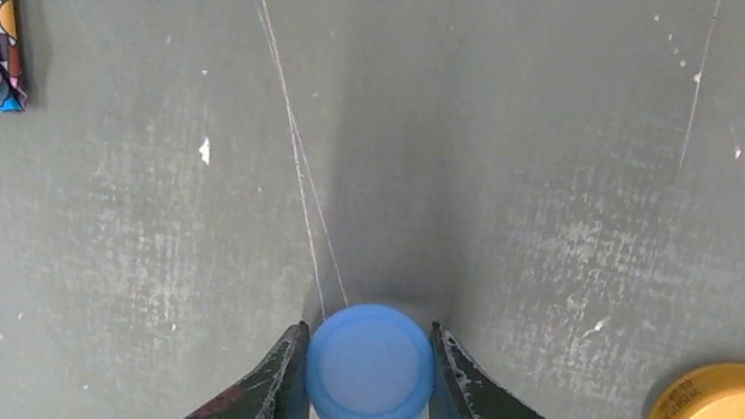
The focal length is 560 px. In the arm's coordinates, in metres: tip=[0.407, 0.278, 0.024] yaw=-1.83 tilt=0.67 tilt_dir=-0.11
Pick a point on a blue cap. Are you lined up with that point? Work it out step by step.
Blue cap: pixel (368, 374)
Spot straight below the gripper: (377, 332)
Offset right in the image ≈ 0.003 m
Offset up in the image ≈ 0.002 m
Image right, in the arm's axes = (cos(yaw), sin(yaw)) = (cos(-1.83), sin(-1.83)) = (-0.256, -0.967)
Image up, in the arm's axes = (-sin(yaw), cos(yaw)) = (0.967, -0.256)
Move = offset right × image right + offset up × image up = 0.003 × (-0.256, -0.967) + 0.002 × (0.967, -0.256) = (0.001, -0.003) m
New position = tip + move = (0.407, 0.278) + (0.001, -0.003) = (0.408, 0.275) m
Length of the move = √(0.001² + (-0.003)²) = 0.003 m
Lined up (within 0.02 m)? 0.003 < 0.02, so yes
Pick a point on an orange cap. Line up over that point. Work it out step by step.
Orange cap: pixel (725, 409)
Spot straight below the gripper: (377, 332)
Offset right in the image ≈ 0.090 m
Offset up in the image ≈ -0.013 m
Image right, in the arm's axes = (cos(yaw), sin(yaw)) = (cos(-1.83), sin(-1.83)) = (-0.256, -0.967)
Image up, in the arm's axes = (-sin(yaw), cos(yaw)) = (0.967, -0.256)
Move = offset right × image right + offset up × image up = 0.090 × (-0.256, -0.967) + (-0.013) × (0.967, -0.256) = (-0.036, -0.084) m
New position = tip + move = (0.407, 0.278) + (-0.036, -0.084) = (0.371, 0.194) m
Length of the move = √((-0.036)² + (-0.084)²) = 0.091 m
Lined up already (within 0.02 m)? 0.091 ≥ 0.02, so no
